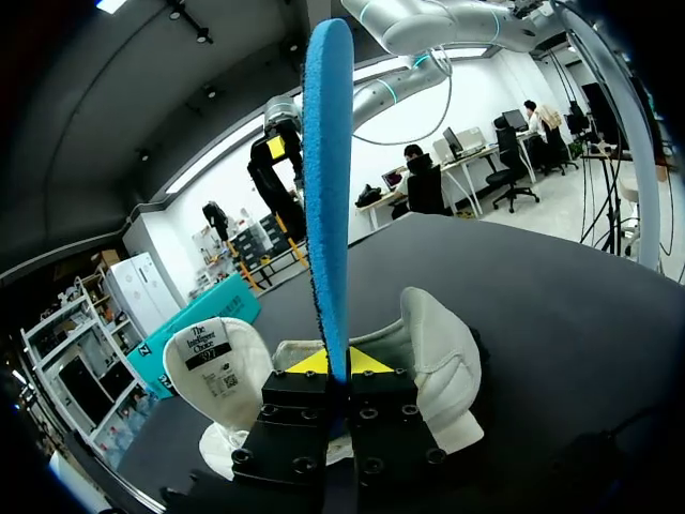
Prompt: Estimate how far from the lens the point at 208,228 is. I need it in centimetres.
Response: 319 cm

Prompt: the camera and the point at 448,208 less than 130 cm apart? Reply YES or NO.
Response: NO

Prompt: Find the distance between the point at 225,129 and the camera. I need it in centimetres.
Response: 253 cm

